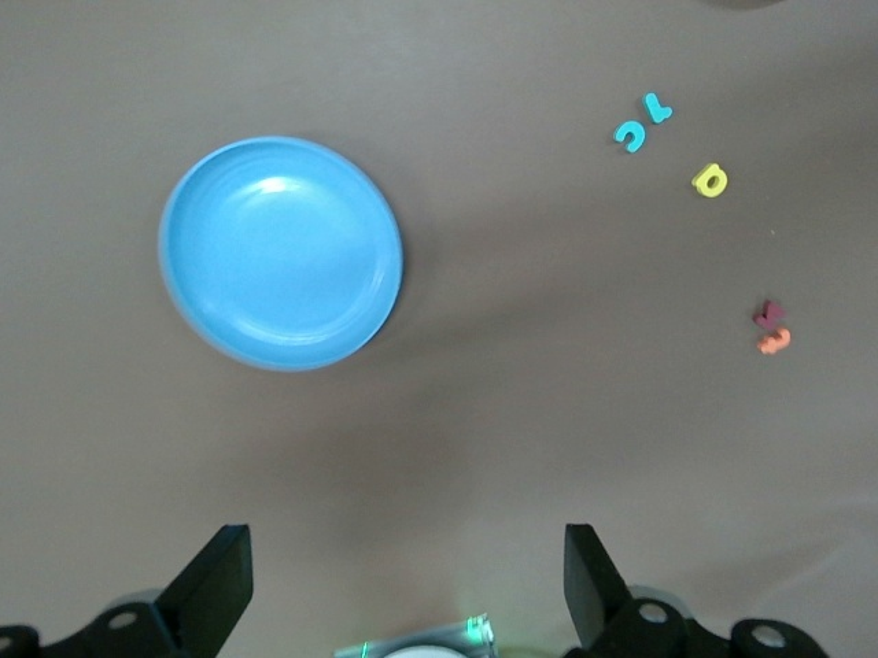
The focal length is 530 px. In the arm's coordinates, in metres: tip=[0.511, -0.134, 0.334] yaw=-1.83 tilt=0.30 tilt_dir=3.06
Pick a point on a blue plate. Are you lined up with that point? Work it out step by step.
Blue plate: at (281, 247)
Going straight down, the gripper lands at: (409, 262)
Gap right in the image ≈ -0.109 m
Gap up in the image ≈ 0.020 m
Image right, in the arm's axes = (cos(yaw), sin(yaw)) = (cos(-1.83), sin(-1.83)) = (-0.256, -0.967)
Image up, in the arm's axes = (-sin(yaw), cos(yaw)) = (0.967, -0.256)
Move = gap right × image right + gap up × image up = -0.109 × (-0.256, -0.967) + 0.020 × (0.967, -0.256) = (0.047, 0.100) m
New position = tip + move = (0.511, -0.134) + (0.047, 0.100) = (0.558, -0.034) m
Length of the move = √(0.047² + 0.100²) = 0.110 m
Lined up (within 0.02 m)? 0.110 ≥ 0.02, so no
